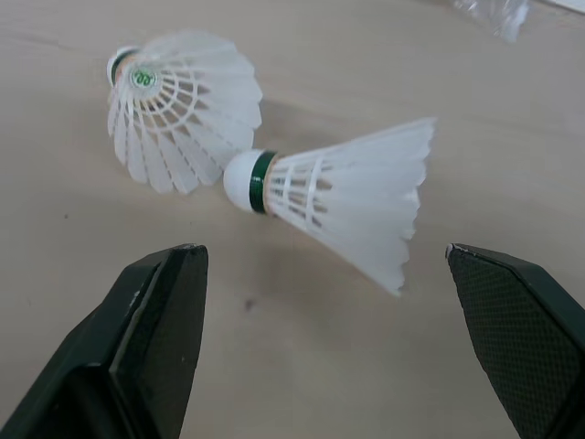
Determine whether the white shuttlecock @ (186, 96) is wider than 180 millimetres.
Nope.

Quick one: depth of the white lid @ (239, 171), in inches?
Roughly 5.4 inches.

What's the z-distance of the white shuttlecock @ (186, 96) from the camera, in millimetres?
Roughly 156 millimetres.

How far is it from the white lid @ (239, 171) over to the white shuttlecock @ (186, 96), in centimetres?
Roughly 4.8 centimetres.

